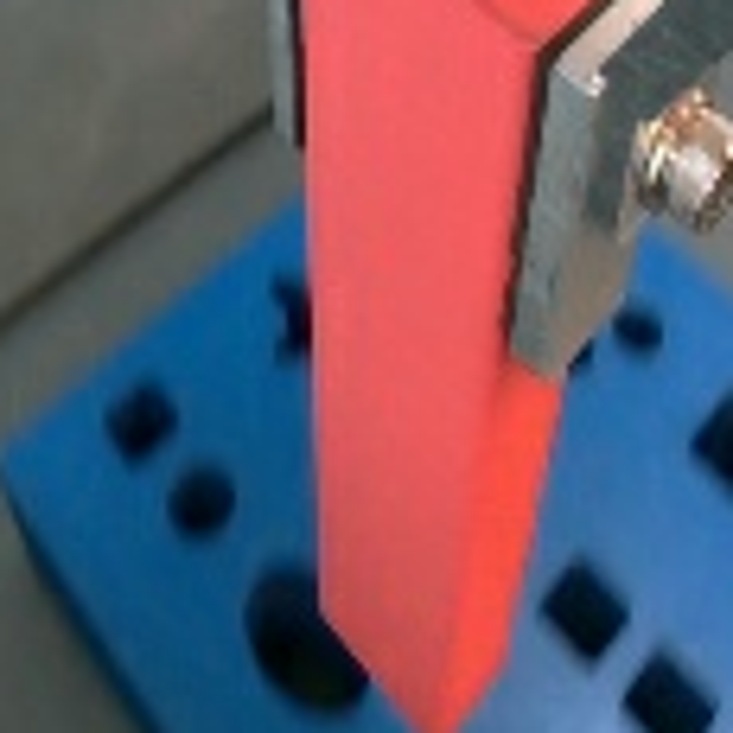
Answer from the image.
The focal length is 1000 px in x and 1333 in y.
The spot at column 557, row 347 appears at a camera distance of 137 millimetres.
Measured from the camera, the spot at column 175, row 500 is 330 millimetres away.
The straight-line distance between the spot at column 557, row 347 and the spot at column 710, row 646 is 192 millimetres.
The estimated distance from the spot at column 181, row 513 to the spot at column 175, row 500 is 7 millimetres.
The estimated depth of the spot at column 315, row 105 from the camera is 149 millimetres.
